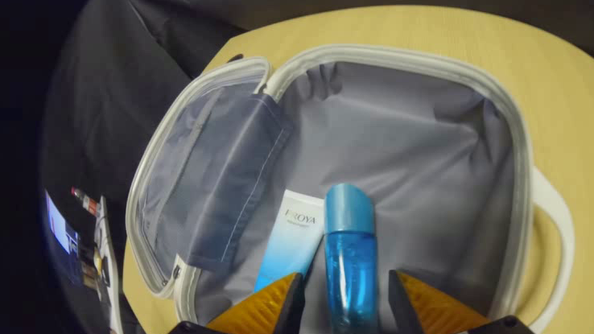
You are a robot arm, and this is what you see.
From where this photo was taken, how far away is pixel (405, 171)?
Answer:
18.8 cm or so.
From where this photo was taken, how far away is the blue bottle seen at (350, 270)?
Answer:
13.8 cm or so.
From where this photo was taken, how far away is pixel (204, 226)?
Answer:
15.9 cm or so.
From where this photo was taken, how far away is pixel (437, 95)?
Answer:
16.8 cm or so.
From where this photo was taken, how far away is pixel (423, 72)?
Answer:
16.0 cm or so.
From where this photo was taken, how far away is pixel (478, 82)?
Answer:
13.4 cm or so.
